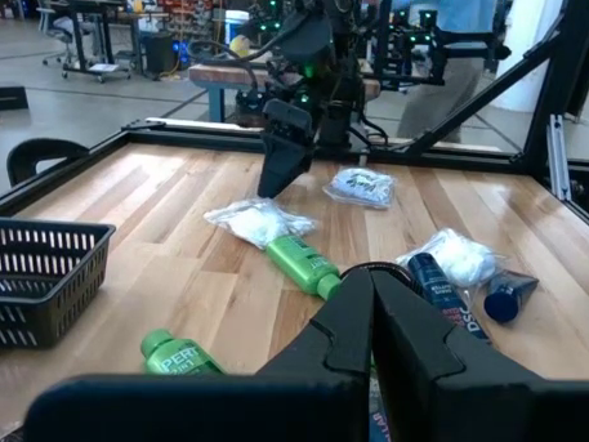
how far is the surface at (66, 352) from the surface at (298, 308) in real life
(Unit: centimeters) ~17.9 centimeters
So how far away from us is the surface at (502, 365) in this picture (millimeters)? ~58 millimeters
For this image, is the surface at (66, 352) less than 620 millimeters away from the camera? Yes
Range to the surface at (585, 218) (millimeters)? ~560 millimeters
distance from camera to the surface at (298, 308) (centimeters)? ~37.1 centimeters
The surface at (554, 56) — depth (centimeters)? ~63.2 centimeters
